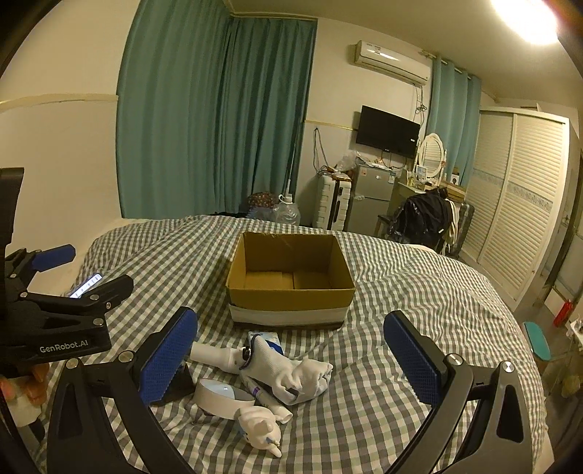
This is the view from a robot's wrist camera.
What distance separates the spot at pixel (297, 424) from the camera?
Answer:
20.3 centimeters
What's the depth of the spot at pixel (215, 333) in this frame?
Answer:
37.0 centimeters
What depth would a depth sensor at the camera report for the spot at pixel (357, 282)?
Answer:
52.5 centimeters
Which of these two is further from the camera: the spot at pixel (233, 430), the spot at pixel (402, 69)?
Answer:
The spot at pixel (402, 69)
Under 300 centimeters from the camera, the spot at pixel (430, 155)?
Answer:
Yes
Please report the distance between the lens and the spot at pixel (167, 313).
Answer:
34.1 centimeters
